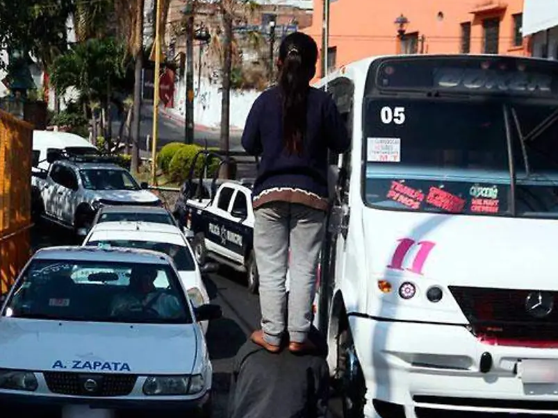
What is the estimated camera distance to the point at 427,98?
8.84 meters

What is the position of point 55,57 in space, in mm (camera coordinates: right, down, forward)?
(-9098, -6141, 46545)

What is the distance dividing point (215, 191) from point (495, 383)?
1498cm

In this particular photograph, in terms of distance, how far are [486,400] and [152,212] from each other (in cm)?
1062

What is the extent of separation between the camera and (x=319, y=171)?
226 inches

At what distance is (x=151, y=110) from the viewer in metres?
68.6

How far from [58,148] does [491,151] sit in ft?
92.6

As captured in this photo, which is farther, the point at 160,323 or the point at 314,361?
the point at 160,323

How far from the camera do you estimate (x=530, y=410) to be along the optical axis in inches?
305

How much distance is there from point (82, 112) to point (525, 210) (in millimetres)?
50998

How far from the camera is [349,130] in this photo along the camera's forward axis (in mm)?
8973

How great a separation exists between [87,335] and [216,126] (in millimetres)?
63122

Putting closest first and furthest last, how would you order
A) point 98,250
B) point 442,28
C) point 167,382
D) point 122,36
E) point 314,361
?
point 314,361 → point 167,382 → point 98,250 → point 122,36 → point 442,28

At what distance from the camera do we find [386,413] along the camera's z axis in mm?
7843

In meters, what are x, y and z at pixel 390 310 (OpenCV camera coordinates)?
(0.75, 0.68, 7.78)

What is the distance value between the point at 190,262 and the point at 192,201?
758 cm

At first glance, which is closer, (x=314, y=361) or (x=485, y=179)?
(x=314, y=361)

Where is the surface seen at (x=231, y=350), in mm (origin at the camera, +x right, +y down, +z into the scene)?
(-547, 1619, 13012)

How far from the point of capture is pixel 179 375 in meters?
7.61

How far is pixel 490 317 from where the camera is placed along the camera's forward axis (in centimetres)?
771

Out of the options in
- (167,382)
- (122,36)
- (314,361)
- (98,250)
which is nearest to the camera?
(314,361)

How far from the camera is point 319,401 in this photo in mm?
5123

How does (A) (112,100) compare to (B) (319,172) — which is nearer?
(B) (319,172)
